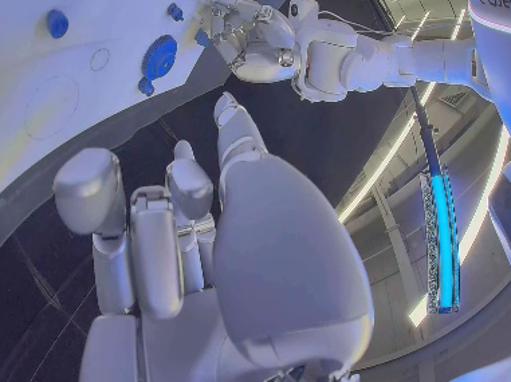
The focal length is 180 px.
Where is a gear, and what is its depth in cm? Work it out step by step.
Pixel: (158, 59)
Edge pixels: (149, 79), (170, 36)
Size in pixels = sqrt((170 - 149)^2 + (79 - 36)^2) = 48 px
True size: about 5.8 cm
Distance = focal length * true size / size in pixels = 180 * 5.8 / 48 = 21.8 cm
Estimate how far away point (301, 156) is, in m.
1.116
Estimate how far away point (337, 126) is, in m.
1.080
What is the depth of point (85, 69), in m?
0.127
